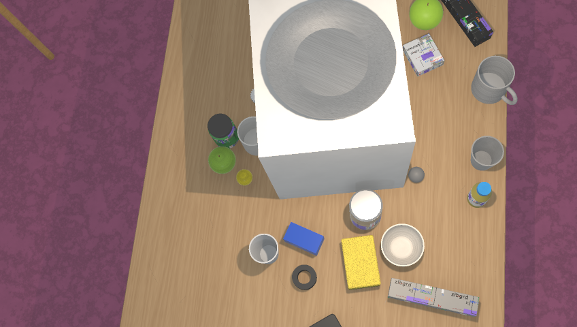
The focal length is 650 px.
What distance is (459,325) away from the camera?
1.45m

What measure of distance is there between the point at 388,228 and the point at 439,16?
544 mm

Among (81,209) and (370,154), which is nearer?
(370,154)

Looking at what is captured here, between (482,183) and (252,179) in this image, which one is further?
(252,179)

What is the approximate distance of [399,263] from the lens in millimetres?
1477

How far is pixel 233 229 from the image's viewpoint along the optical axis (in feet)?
5.13

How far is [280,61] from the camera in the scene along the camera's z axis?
4.181ft

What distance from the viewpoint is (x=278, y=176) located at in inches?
53.98

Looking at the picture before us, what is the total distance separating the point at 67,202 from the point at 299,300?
1256mm

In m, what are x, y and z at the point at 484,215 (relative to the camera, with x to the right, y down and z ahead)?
(0.456, 0.121, 1.510)

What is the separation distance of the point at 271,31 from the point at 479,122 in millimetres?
588

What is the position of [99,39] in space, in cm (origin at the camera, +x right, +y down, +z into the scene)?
(-75.5, -49.4, 259.3)

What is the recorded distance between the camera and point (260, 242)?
1.50 m

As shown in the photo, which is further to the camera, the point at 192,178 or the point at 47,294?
the point at 47,294

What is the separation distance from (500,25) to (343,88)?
2.009 ft

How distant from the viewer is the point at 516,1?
2.45 meters

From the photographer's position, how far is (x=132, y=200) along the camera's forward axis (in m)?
2.39
